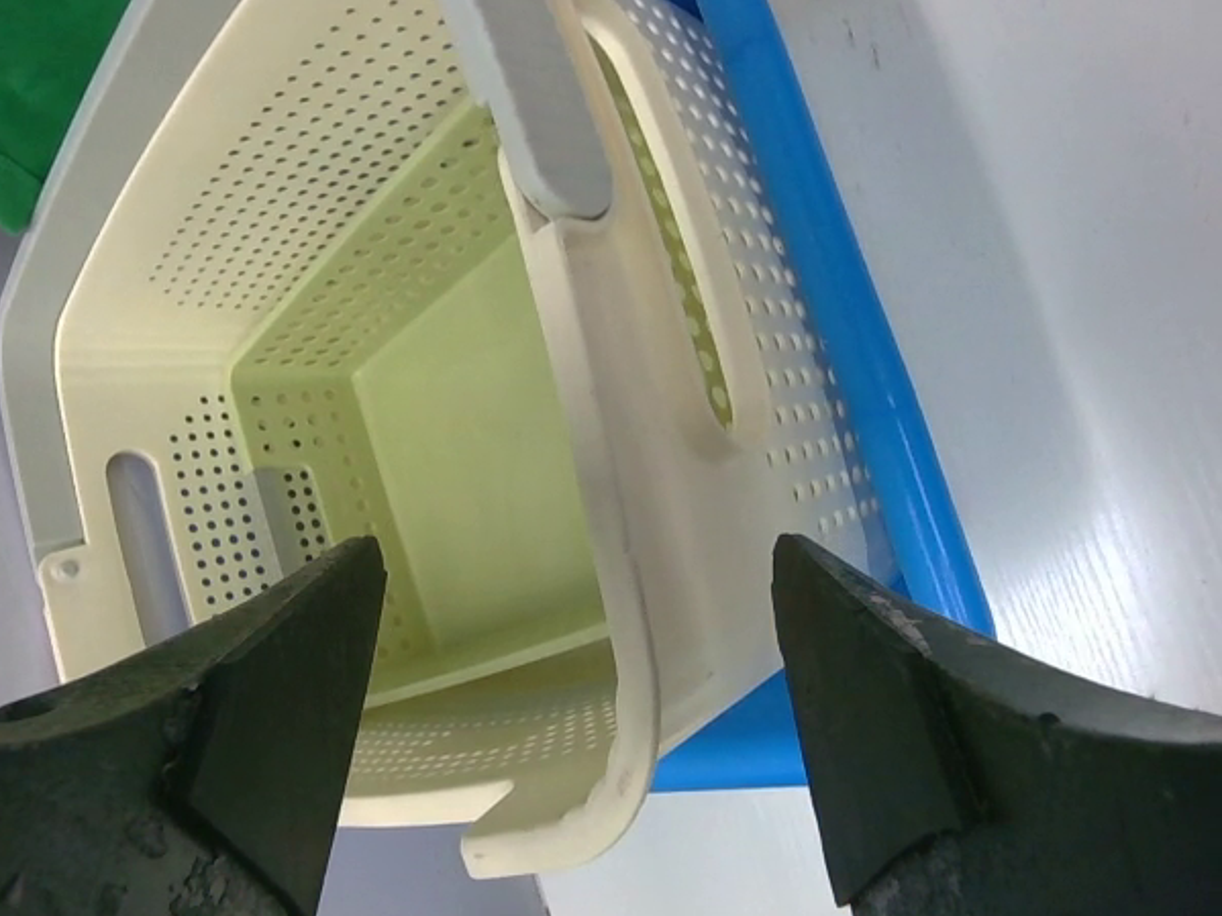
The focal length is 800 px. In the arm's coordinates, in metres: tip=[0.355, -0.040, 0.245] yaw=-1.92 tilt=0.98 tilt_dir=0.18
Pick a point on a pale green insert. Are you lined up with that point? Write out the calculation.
Pale green insert: pixel (398, 382)
Spot straight below the gripper: (583, 547)
Gap right in the image ~ -0.295 m
Gap up in the image ~ 0.031 m
Image right, in the arm's axes = (cos(yaw), sin(yaw)) = (cos(-1.92), sin(-1.92)) = (-0.342, -0.940)
Image up, in the arm's axes = (-sin(yaw), cos(yaw)) = (0.940, -0.342)
Move = gap right * image right + gap up * image up = -0.295 * (-0.342, -0.940) + 0.031 * (0.940, -0.342) = (0.130, 0.267) m
New position = tip + move = (0.355, -0.040) + (0.130, 0.267) = (0.485, 0.227) m
Length of the move = sqrt(0.130**2 + 0.267**2) = 0.297 m
Lined up (within 0.02 m)? 0.297 >= 0.02, so no
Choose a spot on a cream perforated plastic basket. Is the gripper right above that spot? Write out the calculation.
Cream perforated plastic basket: pixel (358, 315)
Spot straight below the gripper: (583, 547)
Gap right in the image ~ -0.289 m
Gap up in the image ~ 0.069 m
Image right, in the arm's axes = (cos(yaw), sin(yaw)) = (cos(-1.92), sin(-1.92)) = (-0.342, -0.940)
Image up, in the arm's axes = (-sin(yaw), cos(yaw)) = (0.940, -0.342)
Move = gap right * image right + gap up * image up = -0.289 * (-0.342, -0.940) + 0.069 * (0.940, -0.342) = (0.164, 0.248) m
New position = tip + move = (0.355, -0.040) + (0.164, 0.248) = (0.519, 0.208) m
Length of the move = sqrt(0.164**2 + 0.248**2) = 0.297 m
Lined up (within 0.02 m)? 0.297 >= 0.02, so no
